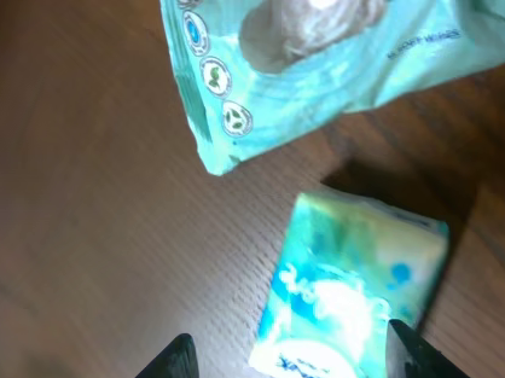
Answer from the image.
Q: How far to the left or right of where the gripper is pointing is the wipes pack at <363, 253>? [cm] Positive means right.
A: 2.7
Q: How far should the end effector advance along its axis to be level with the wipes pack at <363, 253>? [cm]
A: 3.8
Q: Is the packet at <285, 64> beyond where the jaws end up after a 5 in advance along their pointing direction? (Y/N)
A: N.
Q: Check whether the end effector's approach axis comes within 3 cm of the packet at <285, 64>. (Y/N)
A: N.
